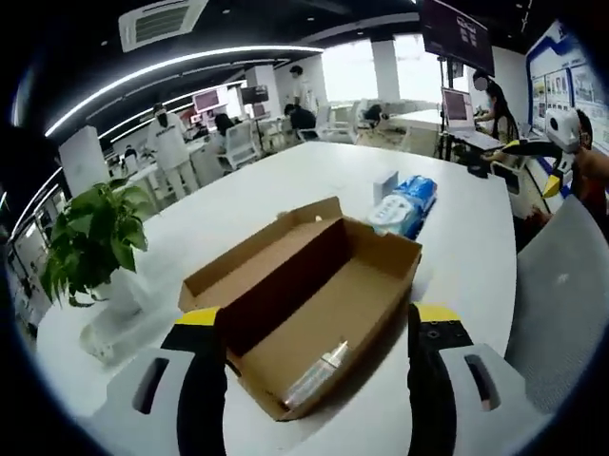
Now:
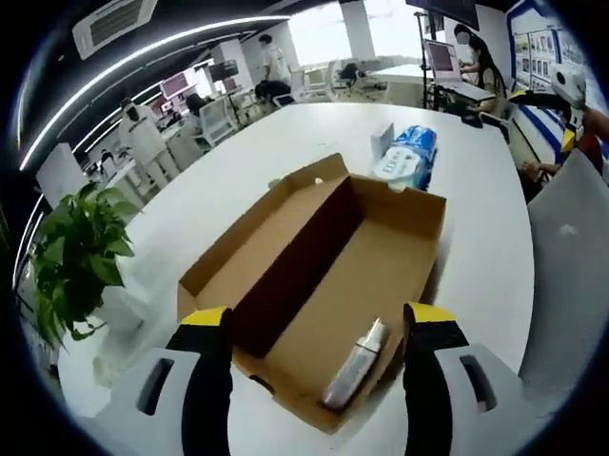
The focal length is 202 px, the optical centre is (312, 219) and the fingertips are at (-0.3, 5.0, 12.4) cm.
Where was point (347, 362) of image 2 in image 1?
[310, 371]
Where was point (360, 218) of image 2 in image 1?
[349, 255]
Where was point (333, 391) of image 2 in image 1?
[294, 393]
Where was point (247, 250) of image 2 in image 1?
[248, 267]
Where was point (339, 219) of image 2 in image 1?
[328, 254]
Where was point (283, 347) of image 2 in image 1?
[258, 351]
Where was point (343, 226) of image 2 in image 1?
[332, 261]
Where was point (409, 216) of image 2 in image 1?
[387, 257]
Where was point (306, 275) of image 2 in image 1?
[291, 296]
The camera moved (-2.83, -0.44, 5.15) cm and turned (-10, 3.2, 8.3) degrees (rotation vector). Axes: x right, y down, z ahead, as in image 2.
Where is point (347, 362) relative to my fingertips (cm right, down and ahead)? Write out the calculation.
Match in image 1: (310, 371)
Lens distortion: too large to triangulate
Estimated depth ≈ 17.5 cm
Right of the camera ≈ 3.8 cm
Down from the camera ≈ 15.4 cm
Offset = (right, down, depth) - fingertips = (3.8, 15.4, 17.5) - (-0.3, 5.0, 12.4) = (4.1, 10.4, 5.1) cm
Between the fingers? no
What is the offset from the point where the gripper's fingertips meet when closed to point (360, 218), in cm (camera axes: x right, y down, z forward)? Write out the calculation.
Match in image 1: (349, 255)
Lens distortion: small
Without the rotation = (349, 255) rotated by (10, -3.2, -8.3) degrees = (339, 215)
Disparity in x = 339 - 360 = -21 px
Pixels from centre = 339 - 312 = 27 px
Depth = (focal length · move right - pixels from centre · move ahead) / disparity = (202 · (-2.83) - 27 · 5.15) / (-21) = (-571.66 - 139.05) / (-21) = -710.71 / (-21) = 33.8 cm
Right of the camera = (x - centre x) · depth / focal length = (360 - 312) · 33.8 / 202 = 8.0 cm
Down from the camera = (y - centre y) · depth / focal length = (218 - 219) · 33.8 / 202 = -0.2 cm
Offset = (right, down, depth) - fingertips = (8.0, -0.2, 33.8) - (-0.3, 5.0, 12.4) = (8.3, -5.2, 21.4) cm
Between the fingers? no
